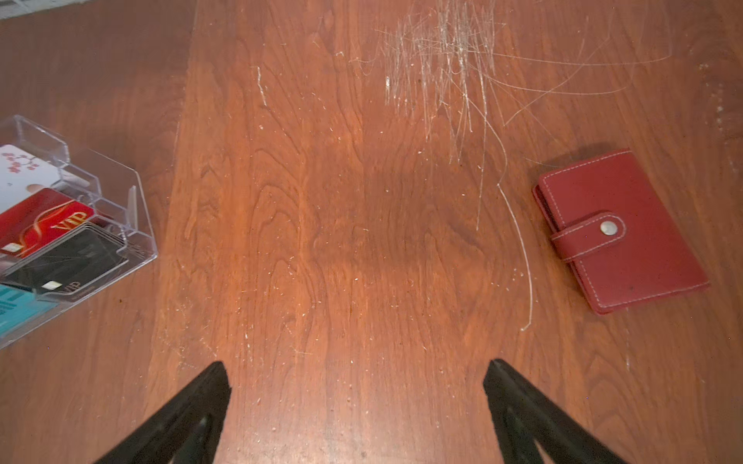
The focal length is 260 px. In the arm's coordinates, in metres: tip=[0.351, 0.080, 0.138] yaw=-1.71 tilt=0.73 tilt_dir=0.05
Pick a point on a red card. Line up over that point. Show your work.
Red card: pixel (47, 215)
Spot straight below the gripper: (378, 330)
Gap right in the picture: about -0.257 m
Gap up in the picture: about 0.085 m
Picture right, in the arm's axes = (cos(yaw), sin(yaw)) = (cos(-1.71), sin(-1.71)) = (-0.139, -0.990)
Picture up, in the arm's axes = (-sin(yaw), cos(yaw)) = (0.990, -0.139)
Move = gap right * picture right + gap up * picture up = -0.257 * (-0.139, -0.990) + 0.085 * (0.990, -0.139) = (0.120, 0.243) m
Target = tip + move = (0.351, 0.080) + (0.120, 0.243) = (0.471, 0.323) m
Distance to move = sqrt(0.120^2 + 0.243^2) = 0.271 m
Lined up already (within 0.02 m)? 0.271 >= 0.02, so no
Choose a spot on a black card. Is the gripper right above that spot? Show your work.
Black card: pixel (81, 258)
Spot straight below the gripper: (378, 330)
Gap right in the picture: about -0.257 m
Gap up in the picture: about 0.057 m
Picture right, in the arm's axes = (cos(yaw), sin(yaw)) = (cos(-1.71), sin(-1.71)) = (-0.139, -0.990)
Picture up, in the arm's axes = (-sin(yaw), cos(yaw)) = (0.990, -0.139)
Move = gap right * picture right + gap up * picture up = -0.257 * (-0.139, -0.990) + 0.057 * (0.990, -0.139) = (0.092, 0.247) m
Target = tip + move = (0.351, 0.080) + (0.092, 0.247) = (0.443, 0.327) m
Distance to move = sqrt(0.092^2 + 0.247^2) = 0.264 m
Lined up (within 0.02 m)? 0.264 >= 0.02, so no
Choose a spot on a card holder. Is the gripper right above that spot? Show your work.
Card holder: pixel (620, 244)
Spot straight below the gripper: (378, 330)
Gap right in the picture: about 0.178 m
Gap up in the picture: about 0.060 m
Picture right, in the arm's axes = (cos(yaw), sin(yaw)) = (cos(-1.71), sin(-1.71)) = (-0.139, -0.990)
Picture up, in the arm's axes = (-sin(yaw), cos(yaw)) = (0.990, -0.139)
Move = gap right * picture right + gap up * picture up = 0.178 * (-0.139, -0.990) + 0.060 * (0.990, -0.139) = (0.035, -0.185) m
Target = tip + move = (0.351, 0.080) + (0.035, -0.185) = (0.386, -0.105) m
Distance to move = sqrt(0.035^2 + (-0.185)^2) = 0.188 m
Lined up (within 0.02 m)? 0.188 >= 0.02, so no
